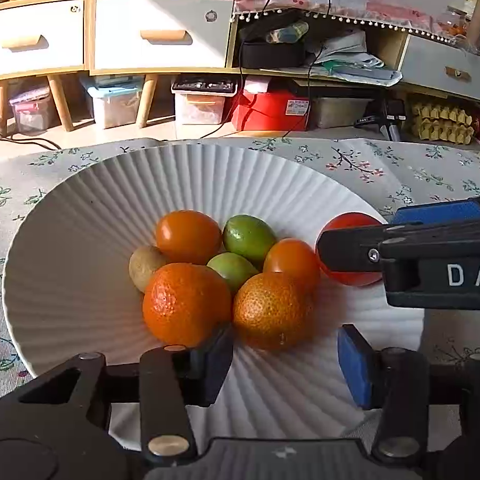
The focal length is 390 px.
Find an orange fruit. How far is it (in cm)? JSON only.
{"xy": [187, 299], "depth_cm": 15.6}
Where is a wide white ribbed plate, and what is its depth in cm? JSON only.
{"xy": [70, 299], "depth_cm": 15.9}
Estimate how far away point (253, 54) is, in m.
0.960
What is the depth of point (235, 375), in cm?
16.0
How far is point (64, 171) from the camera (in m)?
0.276
